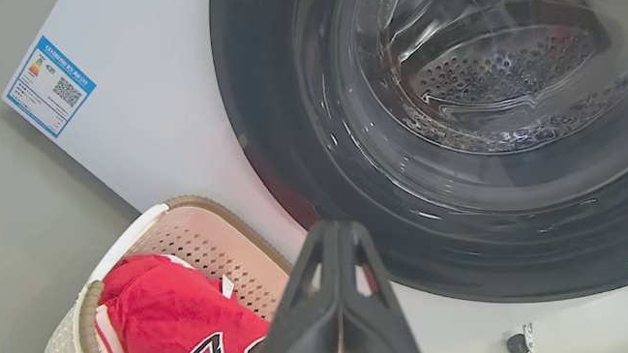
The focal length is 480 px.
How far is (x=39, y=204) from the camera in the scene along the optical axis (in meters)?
0.487

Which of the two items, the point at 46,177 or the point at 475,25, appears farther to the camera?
the point at 46,177

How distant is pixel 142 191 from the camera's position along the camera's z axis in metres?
0.515

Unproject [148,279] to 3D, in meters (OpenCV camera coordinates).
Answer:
(-0.130, 0.082, 0.383)

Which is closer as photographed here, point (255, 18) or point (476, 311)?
point (255, 18)

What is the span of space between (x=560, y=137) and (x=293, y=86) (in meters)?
0.237

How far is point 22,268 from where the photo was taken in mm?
449

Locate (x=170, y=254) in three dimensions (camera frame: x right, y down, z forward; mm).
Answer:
(-144, 80, 487)

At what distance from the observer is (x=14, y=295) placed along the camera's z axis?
1.420ft

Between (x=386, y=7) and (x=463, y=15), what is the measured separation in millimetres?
62

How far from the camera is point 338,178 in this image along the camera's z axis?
0.411m

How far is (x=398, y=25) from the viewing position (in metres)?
0.373

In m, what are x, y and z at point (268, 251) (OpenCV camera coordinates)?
(-0.047, 0.081, 0.509)

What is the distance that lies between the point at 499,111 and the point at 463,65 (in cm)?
5.6

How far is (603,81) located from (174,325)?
0.391 meters

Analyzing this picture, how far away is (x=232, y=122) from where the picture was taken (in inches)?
15.56

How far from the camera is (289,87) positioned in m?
0.376

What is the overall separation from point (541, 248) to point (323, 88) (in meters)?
0.230

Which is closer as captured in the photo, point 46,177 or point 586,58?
point 586,58

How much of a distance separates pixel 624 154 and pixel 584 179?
3.7 cm

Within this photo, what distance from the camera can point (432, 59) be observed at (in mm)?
389
